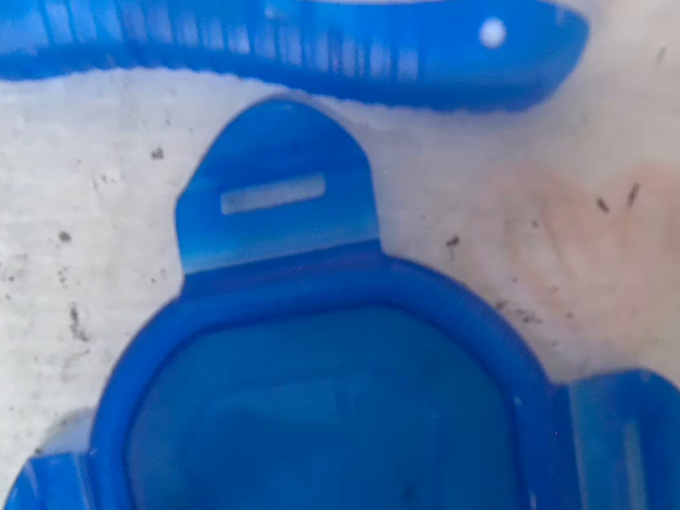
Seen from the camera, point x=38, y=168 lies at a depth of 115 mm.
Point x=259, y=328 appears at a camera distance of 101 mm.
Relative to the camera, point x=671, y=149 sits at a depth of 98 mm.
The estimated depth of point x=455, y=433 from the camera is 95 mm.
Point x=349, y=384 lies at roughly 98 mm from the camera.
Along the camera's viewing axis, point x=310, y=189 is 103 mm out.
Point x=628, y=55 sits 99 mm from the camera.
